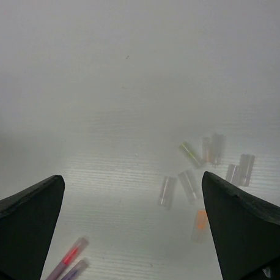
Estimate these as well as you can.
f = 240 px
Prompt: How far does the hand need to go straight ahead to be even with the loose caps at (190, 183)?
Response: Roughly 8.7 centimetres.

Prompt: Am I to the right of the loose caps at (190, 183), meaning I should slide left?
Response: no

